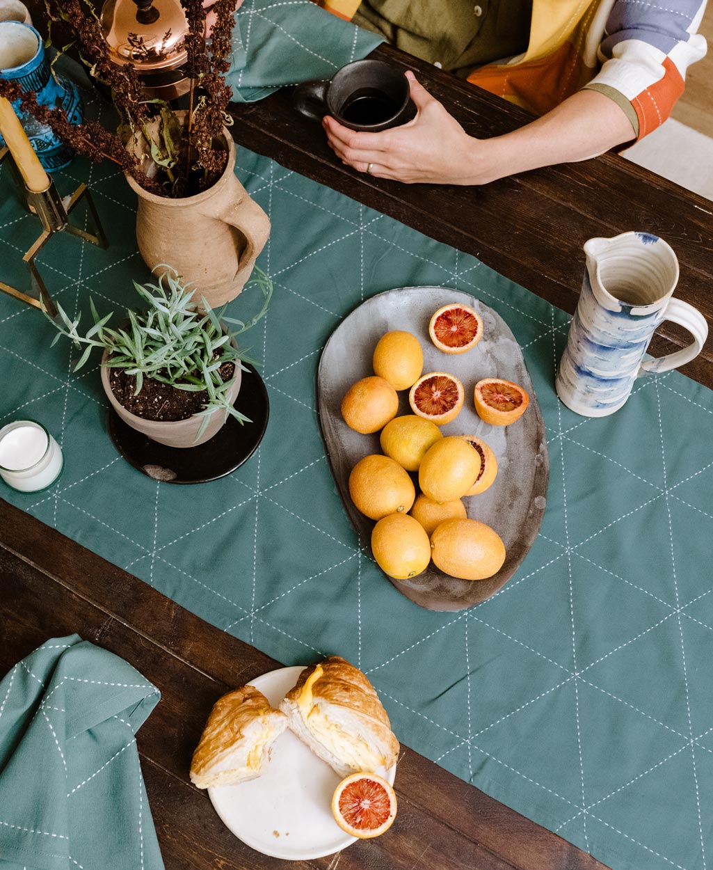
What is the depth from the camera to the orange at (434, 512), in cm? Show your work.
Edges: (409, 513), (466, 513)
Actual size across the line of sight: about 6.8 cm
Size in pixels = 466 - 409 = 57 px
Focal length: about 710 px
Distance from the camera = focal length * actual size / size in pixels = 710 * 6.8 / 57 = 84.7 cm
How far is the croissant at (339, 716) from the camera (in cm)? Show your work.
Edges: (299, 675), (394, 766)
Actual size across the line of sight: about 14.1 cm
Size in pixels = sqrt((394 - 299)^2 + (766 - 675)^2) = 132 px
Distance from the camera = focal length * actual size / size in pixels = 710 * 14.1 / 132 = 75.8 cm
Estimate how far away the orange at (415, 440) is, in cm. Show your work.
Edges: (423, 418), (392, 459)
Actual size across the line of sight: about 6.3 cm
Size in pixels = sqrt((423 - 392)^2 + (459 - 418)^2) = 51 px
Distance from the camera = focal length * actual size / size in pixels = 710 * 6.3 / 51 = 87.7 cm
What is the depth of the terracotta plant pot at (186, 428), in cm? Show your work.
Edges: (101, 382), (239, 394)
Actual size across the line of sight: about 16.0 cm
Size in pixels = sqrt((239 - 101)^2 + (394 - 382)^2) = 139 px
Distance from the camera = focal length * actual size / size in pixels = 710 * 16.0 / 139 = 81.7 cm
